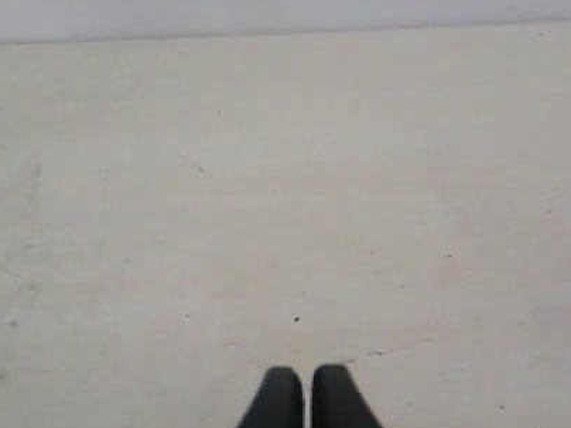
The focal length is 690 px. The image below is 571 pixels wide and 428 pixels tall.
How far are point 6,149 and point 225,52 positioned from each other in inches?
8.81

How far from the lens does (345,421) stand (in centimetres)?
9.4

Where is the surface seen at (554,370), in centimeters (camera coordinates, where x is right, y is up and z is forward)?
(13.1, -7.6, 33.5)

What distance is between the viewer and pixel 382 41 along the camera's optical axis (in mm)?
669

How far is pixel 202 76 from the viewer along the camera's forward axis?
61.9 cm

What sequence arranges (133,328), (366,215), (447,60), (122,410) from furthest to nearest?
1. (447,60)
2. (366,215)
3. (133,328)
4. (122,410)

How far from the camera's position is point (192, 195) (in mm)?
471

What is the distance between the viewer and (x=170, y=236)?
437mm

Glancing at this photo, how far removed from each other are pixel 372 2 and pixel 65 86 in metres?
0.29

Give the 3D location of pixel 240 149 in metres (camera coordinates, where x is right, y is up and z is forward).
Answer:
(-0.033, 0.048, 0.517)

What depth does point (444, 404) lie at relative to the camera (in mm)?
322

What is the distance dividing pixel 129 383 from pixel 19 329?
0.252 feet

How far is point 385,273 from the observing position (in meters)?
0.40

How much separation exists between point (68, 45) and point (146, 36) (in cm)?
7.4

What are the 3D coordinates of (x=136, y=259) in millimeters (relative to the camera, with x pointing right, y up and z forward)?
(-89, -27, 421)

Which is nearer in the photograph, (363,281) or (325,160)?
(363,281)

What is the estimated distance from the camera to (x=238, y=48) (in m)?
0.67

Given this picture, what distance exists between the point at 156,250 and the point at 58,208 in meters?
0.09

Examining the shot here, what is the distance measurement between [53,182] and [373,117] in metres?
0.24

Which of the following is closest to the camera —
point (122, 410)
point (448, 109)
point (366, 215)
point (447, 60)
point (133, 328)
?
point (122, 410)

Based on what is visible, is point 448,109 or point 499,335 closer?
point 499,335

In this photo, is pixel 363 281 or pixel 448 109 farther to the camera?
pixel 448 109

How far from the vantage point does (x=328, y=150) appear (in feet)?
1.68
